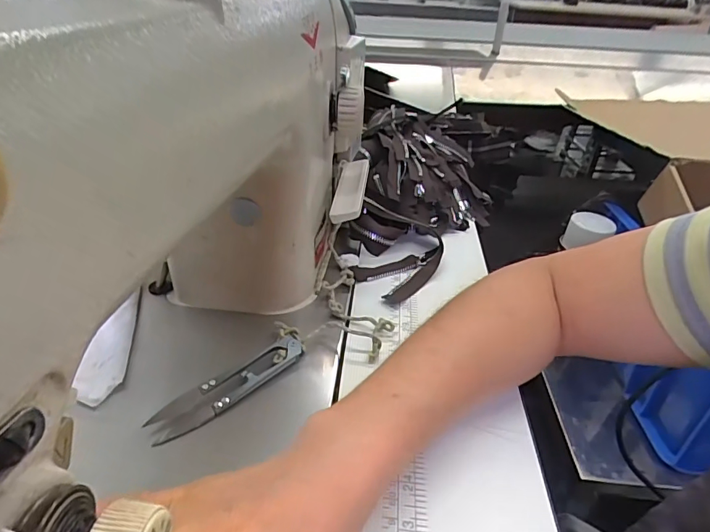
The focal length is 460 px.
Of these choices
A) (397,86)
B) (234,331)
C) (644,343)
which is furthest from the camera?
(397,86)

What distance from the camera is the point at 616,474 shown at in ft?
1.77

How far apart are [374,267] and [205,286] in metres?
0.15

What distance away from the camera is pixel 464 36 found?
1.00 meters

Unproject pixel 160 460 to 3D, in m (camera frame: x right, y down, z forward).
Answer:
(-0.107, 0.107, 0.253)

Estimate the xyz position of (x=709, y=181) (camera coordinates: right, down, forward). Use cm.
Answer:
(46.6, -11.1, 60.5)

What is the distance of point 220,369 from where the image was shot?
0.30 meters

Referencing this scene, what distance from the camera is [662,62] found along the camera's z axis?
102.1 centimetres

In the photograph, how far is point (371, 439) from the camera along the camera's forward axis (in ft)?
0.71

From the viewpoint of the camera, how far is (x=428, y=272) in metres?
0.40

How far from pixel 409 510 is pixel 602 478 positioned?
41.7 cm

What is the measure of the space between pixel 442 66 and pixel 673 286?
0.85m

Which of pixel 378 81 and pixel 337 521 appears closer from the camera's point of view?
pixel 337 521

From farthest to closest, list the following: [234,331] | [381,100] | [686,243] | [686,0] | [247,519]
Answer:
1. [686,0]
2. [381,100]
3. [234,331]
4. [686,243]
5. [247,519]

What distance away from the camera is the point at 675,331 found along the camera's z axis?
0.25 meters

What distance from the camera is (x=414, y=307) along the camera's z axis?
1.231 ft

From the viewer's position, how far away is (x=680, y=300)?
247mm

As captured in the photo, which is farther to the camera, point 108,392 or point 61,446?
point 108,392

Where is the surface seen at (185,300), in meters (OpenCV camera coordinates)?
(-0.132, 0.027, 0.358)

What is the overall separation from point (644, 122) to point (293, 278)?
867 millimetres

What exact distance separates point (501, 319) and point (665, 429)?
0.45m

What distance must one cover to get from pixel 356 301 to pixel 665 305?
211 mm
